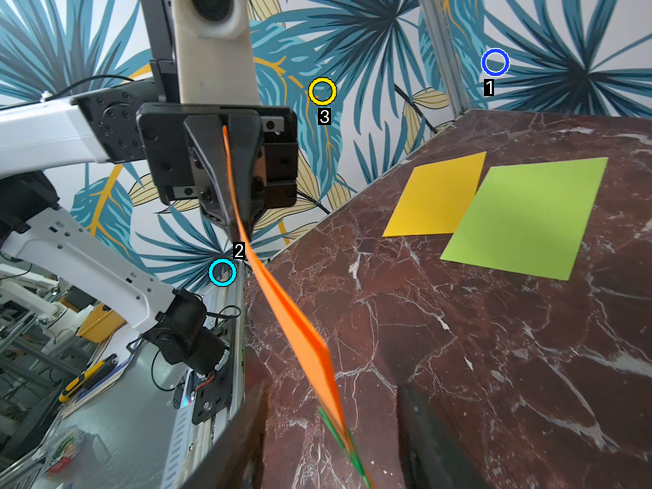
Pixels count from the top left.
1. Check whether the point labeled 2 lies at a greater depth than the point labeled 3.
yes
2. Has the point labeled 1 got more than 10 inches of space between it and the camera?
yes
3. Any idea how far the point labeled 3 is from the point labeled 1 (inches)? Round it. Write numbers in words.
fifteen inches
